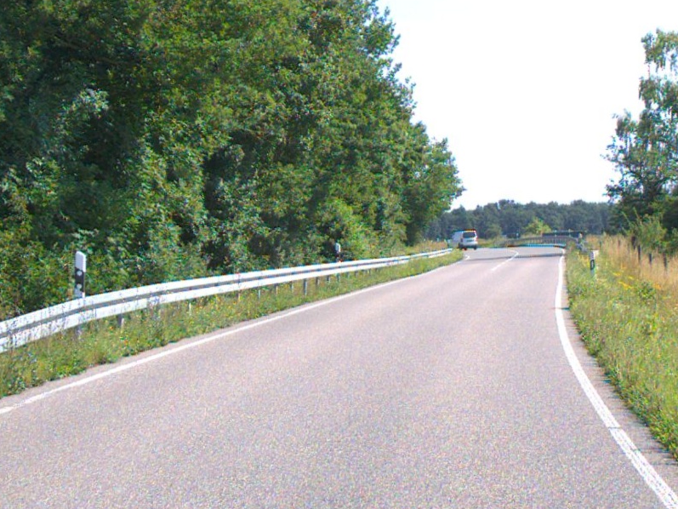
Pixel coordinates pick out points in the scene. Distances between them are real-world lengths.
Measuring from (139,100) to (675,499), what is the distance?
2067 centimetres

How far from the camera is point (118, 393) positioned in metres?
13.2

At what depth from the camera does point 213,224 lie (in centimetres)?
3415

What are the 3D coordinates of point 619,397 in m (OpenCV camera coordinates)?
(2.71, 1.32, 13.26)

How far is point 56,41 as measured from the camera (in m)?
21.0

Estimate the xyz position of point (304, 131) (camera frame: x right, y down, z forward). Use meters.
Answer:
(-0.90, -3.14, 36.70)

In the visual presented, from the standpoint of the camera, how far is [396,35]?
1924 inches

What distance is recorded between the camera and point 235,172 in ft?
116

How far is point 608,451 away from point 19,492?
4258 millimetres

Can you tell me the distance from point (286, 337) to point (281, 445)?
34.5ft

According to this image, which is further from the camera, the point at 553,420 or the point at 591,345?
the point at 591,345

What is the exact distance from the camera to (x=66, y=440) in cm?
1024

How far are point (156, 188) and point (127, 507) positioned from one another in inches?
852

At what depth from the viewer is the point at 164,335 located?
63.3 ft

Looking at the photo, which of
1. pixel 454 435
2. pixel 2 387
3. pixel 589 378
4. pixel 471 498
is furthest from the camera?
pixel 589 378

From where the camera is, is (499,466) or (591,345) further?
(591,345)

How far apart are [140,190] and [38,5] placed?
257 inches

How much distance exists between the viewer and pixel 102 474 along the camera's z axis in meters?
8.87

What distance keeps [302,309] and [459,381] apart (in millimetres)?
13836

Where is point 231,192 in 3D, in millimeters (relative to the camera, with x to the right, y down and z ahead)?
(-2756, -1520, 35341)

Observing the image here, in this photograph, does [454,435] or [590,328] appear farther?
[590,328]

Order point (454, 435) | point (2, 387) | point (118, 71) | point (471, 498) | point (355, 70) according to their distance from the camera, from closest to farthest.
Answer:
1. point (471, 498)
2. point (454, 435)
3. point (2, 387)
4. point (118, 71)
5. point (355, 70)

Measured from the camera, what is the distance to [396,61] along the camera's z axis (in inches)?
1878
